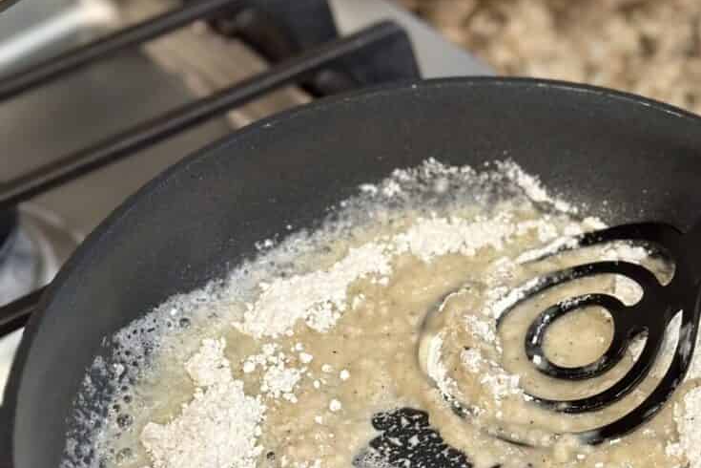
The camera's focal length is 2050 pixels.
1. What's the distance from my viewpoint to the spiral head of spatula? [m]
Estimated at 0.590 m.
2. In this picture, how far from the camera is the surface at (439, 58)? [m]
It's roughly 0.727 m from the lens.
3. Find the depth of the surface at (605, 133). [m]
I'd say 0.612 m.
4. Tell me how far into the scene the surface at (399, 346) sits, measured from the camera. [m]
Close to 0.599 m.
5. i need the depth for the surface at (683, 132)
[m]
Somewhere near 0.594 m.
